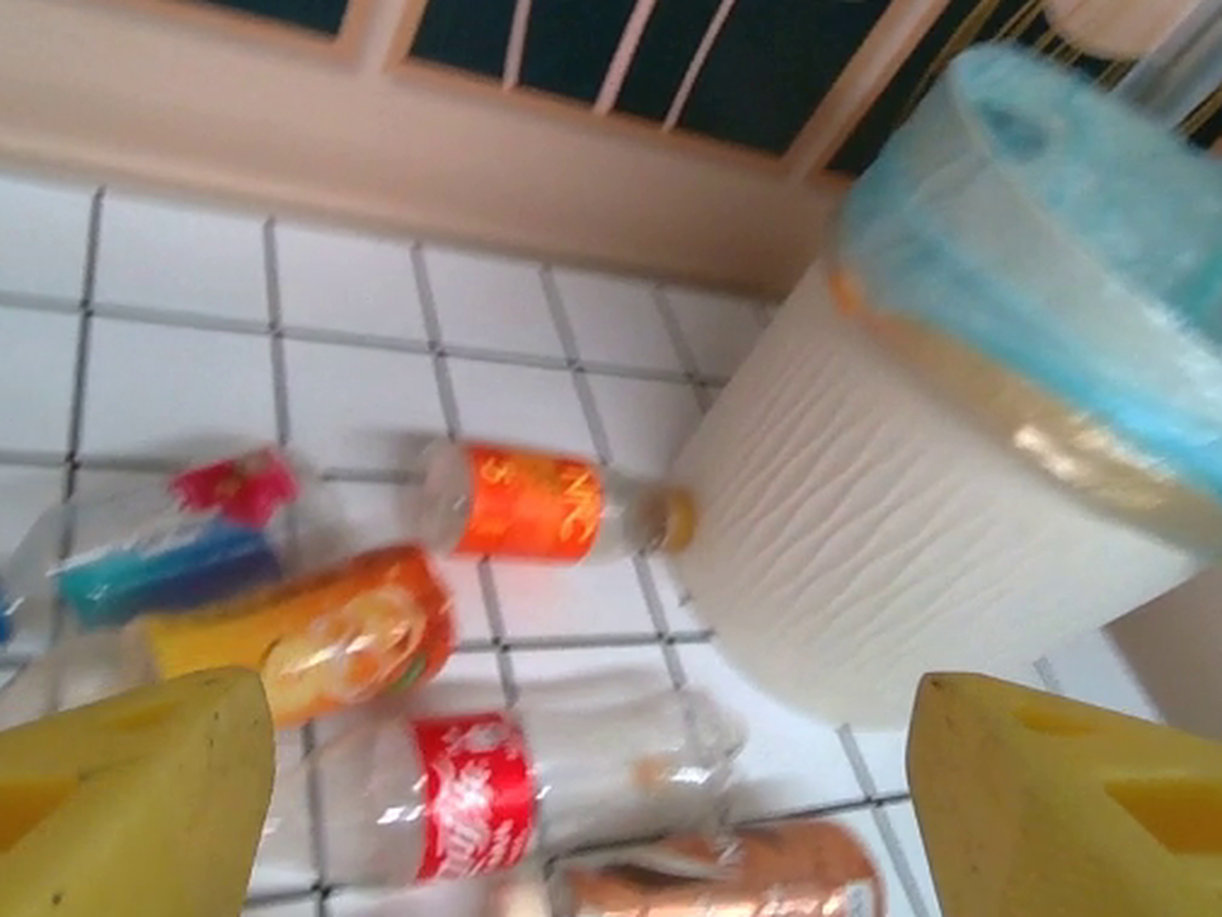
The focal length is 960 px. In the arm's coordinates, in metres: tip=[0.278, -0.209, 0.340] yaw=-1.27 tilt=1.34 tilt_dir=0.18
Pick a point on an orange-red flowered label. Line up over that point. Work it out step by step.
Orange-red flowered label: at (535, 506)
Where the gripper would land: below the picture
Gap right in the picture: about 0.103 m
Gap up in the picture: about 0.265 m
Picture right, in the arm's axes = (cos(yaw), sin(yaw)) = (cos(-1.27), sin(-1.27)) = (0.296, -0.955)
Picture up, in the arm's axes = (-sin(yaw), cos(yaw)) = (0.955, 0.296)
Move = gap right * picture right + gap up * picture up = 0.103 * (0.296, -0.955) + 0.265 * (0.955, 0.296) = (0.284, -0.020) m
Target = tip + move = (0.278, -0.209) + (0.284, -0.020) = (0.562, -0.229) m
Length of the move = sqrt(0.284^2 + (-0.020)^2) = 0.285 m
Lined up before the move (within 0.02 m)? 0.285 >= 0.02, so no
